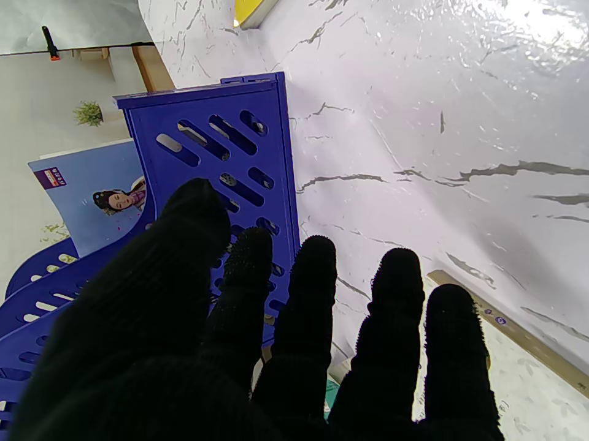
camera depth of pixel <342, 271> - 27.3 cm
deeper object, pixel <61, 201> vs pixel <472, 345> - pixel <61, 201>
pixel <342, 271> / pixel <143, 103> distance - 19.5 cm
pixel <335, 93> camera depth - 21.8 cm
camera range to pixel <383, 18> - 16.8 cm
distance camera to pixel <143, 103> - 23.9 cm
